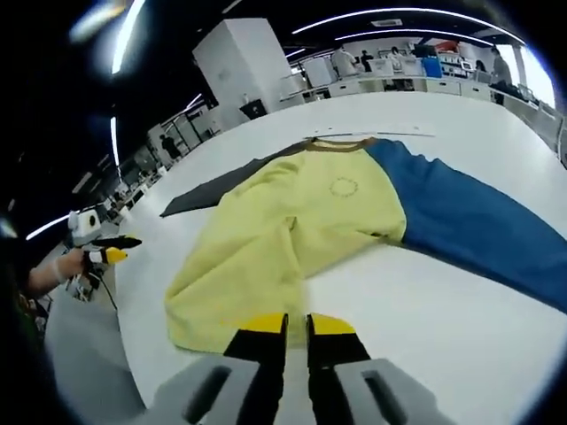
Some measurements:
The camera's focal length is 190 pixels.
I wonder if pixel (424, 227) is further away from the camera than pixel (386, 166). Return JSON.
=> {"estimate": false}
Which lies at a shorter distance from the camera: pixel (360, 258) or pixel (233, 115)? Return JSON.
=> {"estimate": "pixel (360, 258)"}
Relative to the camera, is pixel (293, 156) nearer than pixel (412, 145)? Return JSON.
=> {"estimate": false}
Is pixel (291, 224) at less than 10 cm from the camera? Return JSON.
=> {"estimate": false}
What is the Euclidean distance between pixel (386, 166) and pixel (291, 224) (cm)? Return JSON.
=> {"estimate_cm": 14.3}
